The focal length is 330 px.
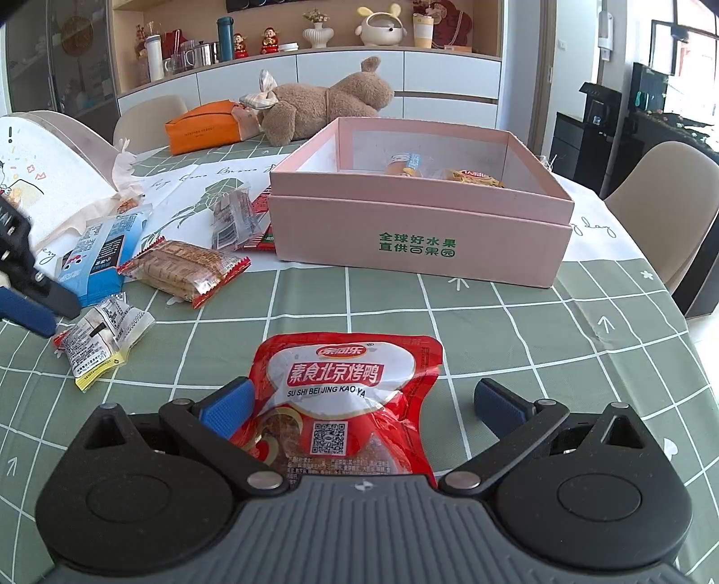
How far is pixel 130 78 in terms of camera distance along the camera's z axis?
101.0 centimetres

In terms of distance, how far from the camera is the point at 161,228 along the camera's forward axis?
0.969 feet

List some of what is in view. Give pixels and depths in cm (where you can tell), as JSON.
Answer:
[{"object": "red roast-duck pouch", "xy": [345, 395]}, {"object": "cracker pack", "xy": [184, 267], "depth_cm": 20.6}, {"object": "open pink box", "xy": [420, 234], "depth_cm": 20.6}, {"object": "small white packet", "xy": [105, 335], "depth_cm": 16.4}, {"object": "desk", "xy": [449, 323], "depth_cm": 19.2}]

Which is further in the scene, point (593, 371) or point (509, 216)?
point (509, 216)

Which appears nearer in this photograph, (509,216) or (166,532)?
(166,532)

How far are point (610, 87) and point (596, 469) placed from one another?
2.540 m

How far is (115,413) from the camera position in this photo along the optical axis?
6.8cm

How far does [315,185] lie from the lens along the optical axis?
198mm

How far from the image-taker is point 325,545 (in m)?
0.040

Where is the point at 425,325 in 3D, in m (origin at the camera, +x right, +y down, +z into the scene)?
(0.036, 0.014, 0.191)

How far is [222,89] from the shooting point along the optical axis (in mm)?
1084

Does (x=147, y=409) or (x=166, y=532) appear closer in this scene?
(x=166, y=532)

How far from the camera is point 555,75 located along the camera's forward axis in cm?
214.7

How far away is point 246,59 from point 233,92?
153mm

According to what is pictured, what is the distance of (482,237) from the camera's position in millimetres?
199

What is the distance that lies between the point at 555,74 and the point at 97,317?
3.454 m

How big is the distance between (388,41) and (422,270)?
137.1 cm

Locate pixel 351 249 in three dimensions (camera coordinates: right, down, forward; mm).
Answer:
(-8, -35, 224)
